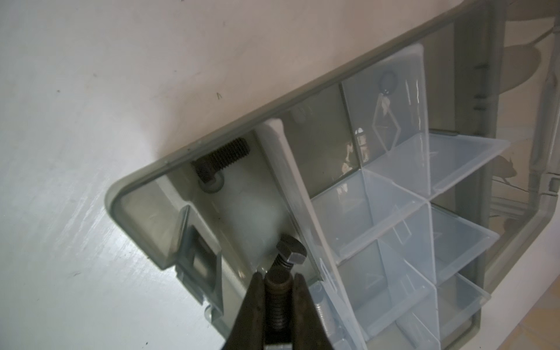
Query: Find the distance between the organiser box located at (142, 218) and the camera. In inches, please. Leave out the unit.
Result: 3.2
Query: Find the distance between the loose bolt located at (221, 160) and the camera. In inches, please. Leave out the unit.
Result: 4.3
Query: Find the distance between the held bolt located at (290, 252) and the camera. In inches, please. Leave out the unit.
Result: 5.1
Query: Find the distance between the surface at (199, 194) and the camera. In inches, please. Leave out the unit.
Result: 4.8
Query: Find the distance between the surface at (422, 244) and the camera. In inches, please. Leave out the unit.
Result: 5.0
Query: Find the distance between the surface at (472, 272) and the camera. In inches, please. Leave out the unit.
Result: 7.3
